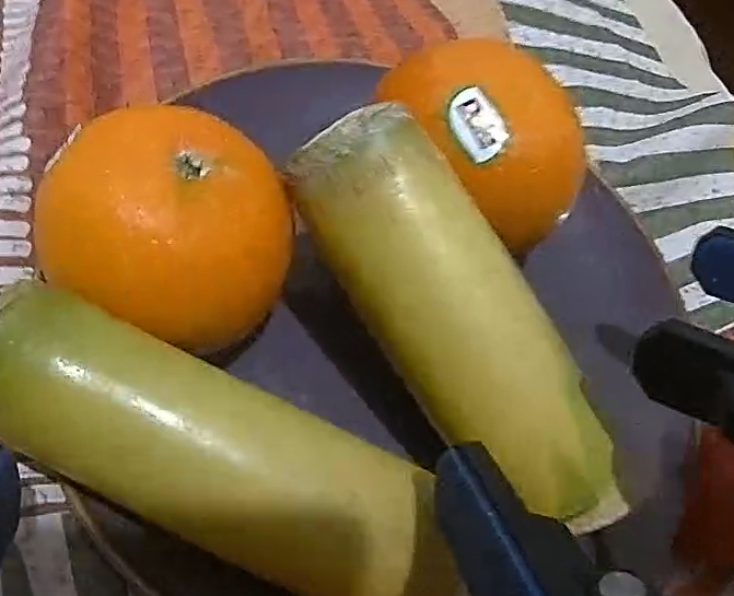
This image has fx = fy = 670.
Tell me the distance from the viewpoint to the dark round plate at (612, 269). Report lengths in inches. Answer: 8.5in.
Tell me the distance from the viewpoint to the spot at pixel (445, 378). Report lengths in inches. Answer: 5.8in.
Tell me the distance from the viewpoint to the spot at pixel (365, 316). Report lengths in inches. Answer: 6.1in.
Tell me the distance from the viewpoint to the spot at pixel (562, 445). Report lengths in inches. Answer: 5.8in.
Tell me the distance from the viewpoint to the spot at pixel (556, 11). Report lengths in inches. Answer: 12.1in.
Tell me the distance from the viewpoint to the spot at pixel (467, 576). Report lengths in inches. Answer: 3.9in.
